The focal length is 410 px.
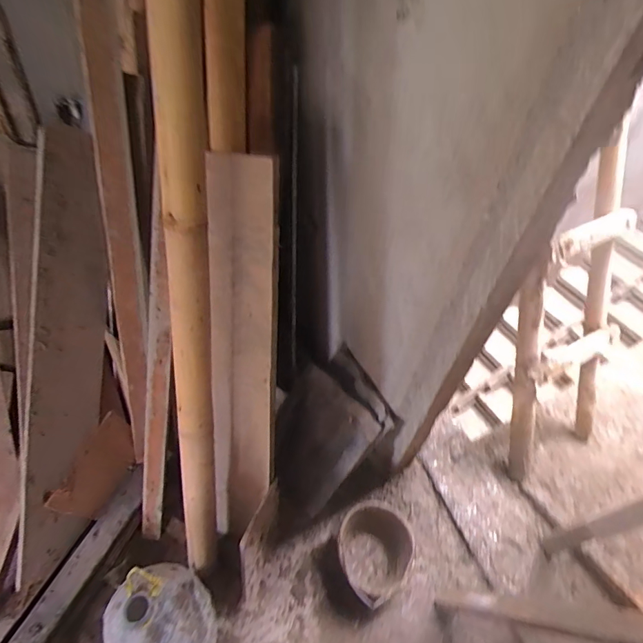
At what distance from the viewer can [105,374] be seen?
124.5 cm

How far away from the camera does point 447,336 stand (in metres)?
0.98

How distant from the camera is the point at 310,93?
45.45 inches

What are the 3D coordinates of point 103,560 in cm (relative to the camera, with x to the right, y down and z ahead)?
(-60.8, 66.6, 113.9)

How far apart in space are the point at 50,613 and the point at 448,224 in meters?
1.35

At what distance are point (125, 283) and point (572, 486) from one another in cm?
170.7

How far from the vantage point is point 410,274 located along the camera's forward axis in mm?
1008

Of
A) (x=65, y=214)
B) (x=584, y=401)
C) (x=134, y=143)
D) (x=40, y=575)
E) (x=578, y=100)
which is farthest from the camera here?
(x=584, y=401)

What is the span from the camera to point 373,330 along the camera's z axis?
4.173 feet

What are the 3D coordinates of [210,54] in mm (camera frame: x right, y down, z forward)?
(-195, -468, 716)

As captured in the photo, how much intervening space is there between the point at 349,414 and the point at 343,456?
136mm

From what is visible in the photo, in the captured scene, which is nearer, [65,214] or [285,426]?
[65,214]

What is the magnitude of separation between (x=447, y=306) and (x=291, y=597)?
38.73 inches

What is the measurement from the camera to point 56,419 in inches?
45.20

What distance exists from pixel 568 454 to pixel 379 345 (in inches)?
39.25

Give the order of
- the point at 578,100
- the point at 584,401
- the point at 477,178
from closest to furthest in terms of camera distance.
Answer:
the point at 578,100
the point at 477,178
the point at 584,401

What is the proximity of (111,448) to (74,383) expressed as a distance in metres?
0.24

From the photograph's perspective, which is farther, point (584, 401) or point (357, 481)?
point (584, 401)

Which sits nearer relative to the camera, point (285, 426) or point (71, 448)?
point (71, 448)

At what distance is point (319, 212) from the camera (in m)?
1.35

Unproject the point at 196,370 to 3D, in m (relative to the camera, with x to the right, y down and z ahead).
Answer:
(-0.282, 0.110, 0.927)

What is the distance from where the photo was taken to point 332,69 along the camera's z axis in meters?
1.05

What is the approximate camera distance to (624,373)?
6.623 feet
